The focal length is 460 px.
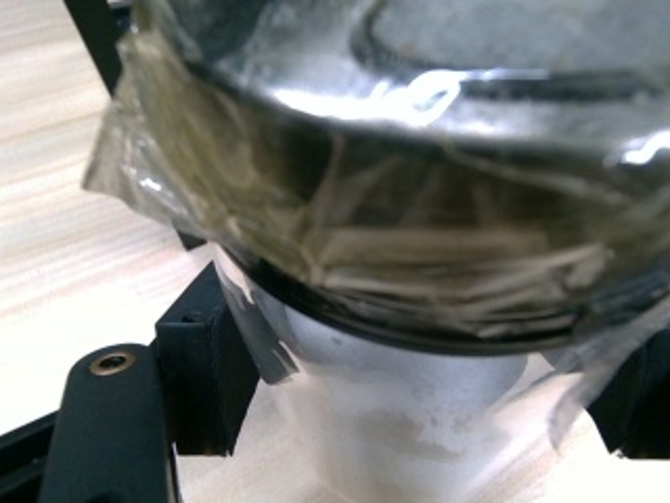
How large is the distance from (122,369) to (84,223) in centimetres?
19.3

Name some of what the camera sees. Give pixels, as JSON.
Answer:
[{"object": "jar", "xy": [415, 420]}]

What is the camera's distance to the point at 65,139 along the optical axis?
26.8 centimetres

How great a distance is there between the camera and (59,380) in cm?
19.4

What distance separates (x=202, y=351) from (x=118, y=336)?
148 millimetres

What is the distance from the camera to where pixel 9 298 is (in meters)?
0.213

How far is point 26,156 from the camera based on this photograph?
0.260 metres

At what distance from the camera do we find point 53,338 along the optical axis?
0.203 meters

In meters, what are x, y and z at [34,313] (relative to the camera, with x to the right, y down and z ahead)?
(-0.133, 0.027, 0.210)

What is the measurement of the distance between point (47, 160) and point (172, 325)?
23.5cm

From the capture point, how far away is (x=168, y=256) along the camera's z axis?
222mm

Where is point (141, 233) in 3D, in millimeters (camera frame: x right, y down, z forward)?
(-94, -9, 229)

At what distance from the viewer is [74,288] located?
0.215 m

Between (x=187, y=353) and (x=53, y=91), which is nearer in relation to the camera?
(x=187, y=353)

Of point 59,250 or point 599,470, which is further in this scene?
point 59,250

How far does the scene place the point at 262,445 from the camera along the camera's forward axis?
167mm

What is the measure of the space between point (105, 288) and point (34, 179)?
85 mm

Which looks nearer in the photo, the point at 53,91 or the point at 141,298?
the point at 141,298
